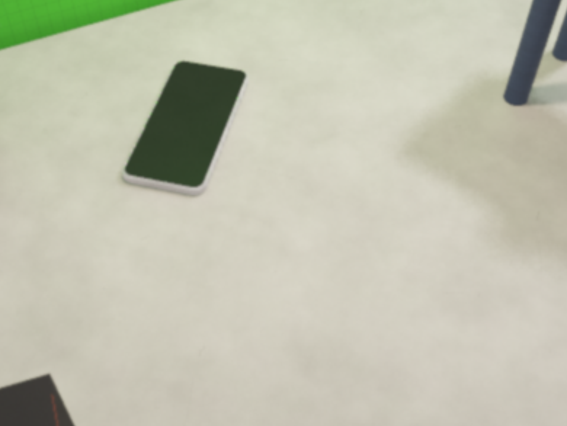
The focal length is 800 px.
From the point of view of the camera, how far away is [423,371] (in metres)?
0.55

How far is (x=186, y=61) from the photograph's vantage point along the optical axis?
738 mm

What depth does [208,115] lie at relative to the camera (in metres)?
0.69

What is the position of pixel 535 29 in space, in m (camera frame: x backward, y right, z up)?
(-0.652, 0.204, 0.148)

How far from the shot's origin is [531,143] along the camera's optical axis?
68.8cm

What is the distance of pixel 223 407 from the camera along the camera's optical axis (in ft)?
1.75

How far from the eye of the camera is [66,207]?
2.099 feet

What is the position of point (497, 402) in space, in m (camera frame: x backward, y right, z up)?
(-0.538, 0.144, -0.127)

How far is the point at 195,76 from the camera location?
726mm

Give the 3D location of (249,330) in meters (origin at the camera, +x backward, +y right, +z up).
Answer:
(-0.570, -0.024, -0.084)

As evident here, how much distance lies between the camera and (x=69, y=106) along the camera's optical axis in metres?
0.71

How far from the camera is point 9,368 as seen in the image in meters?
0.55
